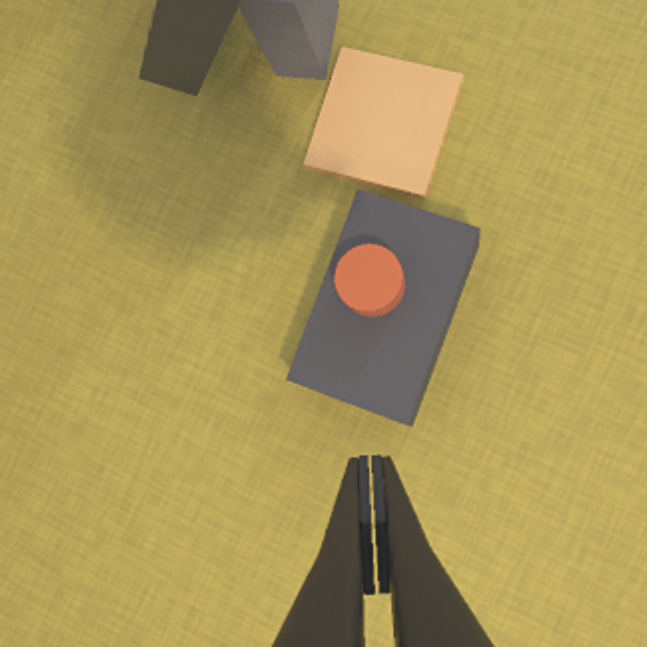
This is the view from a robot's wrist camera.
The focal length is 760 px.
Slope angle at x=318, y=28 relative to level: 90°
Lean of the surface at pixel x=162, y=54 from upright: 0°
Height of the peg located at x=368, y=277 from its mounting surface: 1.8 centimetres
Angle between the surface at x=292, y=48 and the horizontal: 90°
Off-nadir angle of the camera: 14°
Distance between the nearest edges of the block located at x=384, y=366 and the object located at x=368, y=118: 1.4 centimetres
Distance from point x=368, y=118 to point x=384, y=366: 15.2 centimetres
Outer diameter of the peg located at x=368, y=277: 3.5 centimetres
